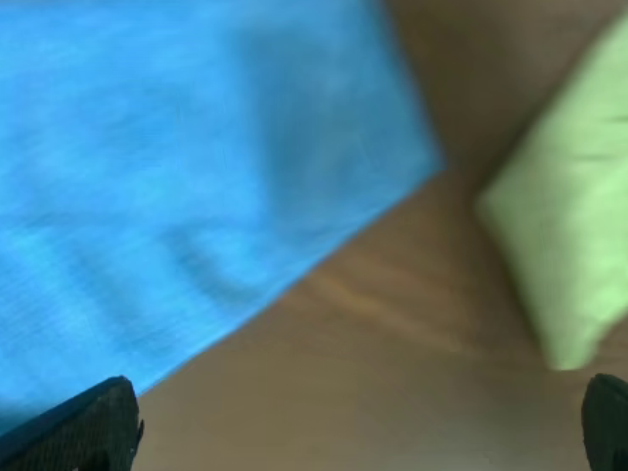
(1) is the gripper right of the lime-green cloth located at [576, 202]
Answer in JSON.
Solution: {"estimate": false}
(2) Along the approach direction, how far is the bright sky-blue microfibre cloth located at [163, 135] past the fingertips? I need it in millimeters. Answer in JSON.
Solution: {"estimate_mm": 164}
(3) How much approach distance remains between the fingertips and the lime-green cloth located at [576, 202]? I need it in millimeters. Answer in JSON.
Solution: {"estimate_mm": 260}
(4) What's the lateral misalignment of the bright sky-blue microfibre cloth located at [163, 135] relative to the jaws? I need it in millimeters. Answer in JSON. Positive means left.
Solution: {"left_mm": 98}
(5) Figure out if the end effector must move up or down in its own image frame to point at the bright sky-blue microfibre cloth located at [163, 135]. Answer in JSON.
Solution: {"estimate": "up"}
